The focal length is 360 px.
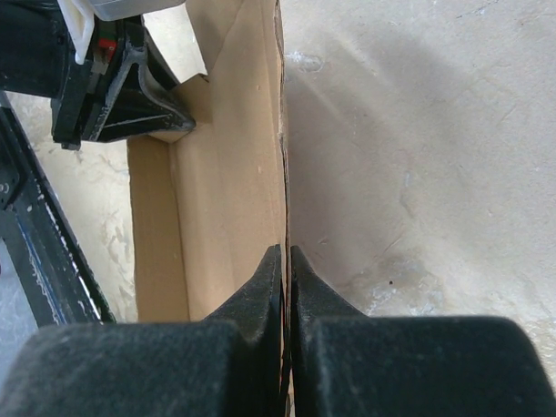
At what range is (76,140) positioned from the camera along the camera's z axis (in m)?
0.234

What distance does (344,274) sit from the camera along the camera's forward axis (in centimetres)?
25.6

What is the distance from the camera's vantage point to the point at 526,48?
19.9 cm

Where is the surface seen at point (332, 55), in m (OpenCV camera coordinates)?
(0.040, -0.112, 0.261)

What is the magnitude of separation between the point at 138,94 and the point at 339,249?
0.171 meters

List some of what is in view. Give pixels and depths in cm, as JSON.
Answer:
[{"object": "standing cardboard wall", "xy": [237, 171], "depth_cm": 29.4}]

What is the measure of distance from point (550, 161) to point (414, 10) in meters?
0.127

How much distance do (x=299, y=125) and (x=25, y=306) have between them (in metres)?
0.448

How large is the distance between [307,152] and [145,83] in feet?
0.396

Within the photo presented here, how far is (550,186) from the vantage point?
0.634 ft

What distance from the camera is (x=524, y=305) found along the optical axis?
199mm

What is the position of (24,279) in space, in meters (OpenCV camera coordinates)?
(-0.335, 0.093, 0.476)

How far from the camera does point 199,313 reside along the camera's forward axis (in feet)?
0.988

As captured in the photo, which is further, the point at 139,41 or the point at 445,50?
the point at 445,50

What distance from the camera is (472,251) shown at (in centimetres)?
21.3

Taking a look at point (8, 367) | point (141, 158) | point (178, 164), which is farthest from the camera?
point (8, 367)

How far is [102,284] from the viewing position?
15.92 inches

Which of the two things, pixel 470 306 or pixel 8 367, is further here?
pixel 8 367
